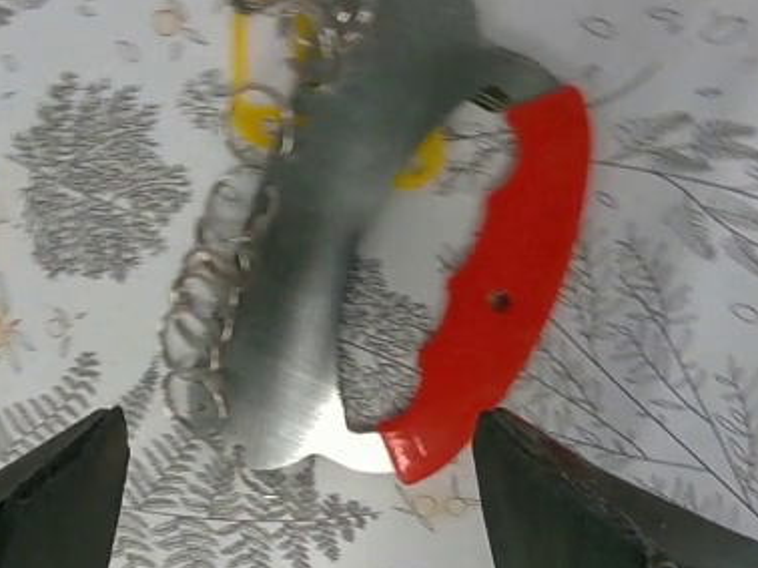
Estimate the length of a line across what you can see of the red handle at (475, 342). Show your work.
Actual span ≈ 11.7 cm
Edge pixels: (420, 480), (579, 90)
Apparent span = √((579 - 420)² + (480 - 90)²) = 421 px
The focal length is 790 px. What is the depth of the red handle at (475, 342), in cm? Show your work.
Distance = focal length · actual span / apparent span = 790 · 11.7 / 421 = 22.0 cm
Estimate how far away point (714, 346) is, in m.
0.211
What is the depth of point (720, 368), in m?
0.211
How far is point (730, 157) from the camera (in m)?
0.203
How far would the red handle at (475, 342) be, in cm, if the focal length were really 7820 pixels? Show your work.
Distance = focal length · actual span / apparent span = 7820 · 11.7 / 421 = 217.3 cm
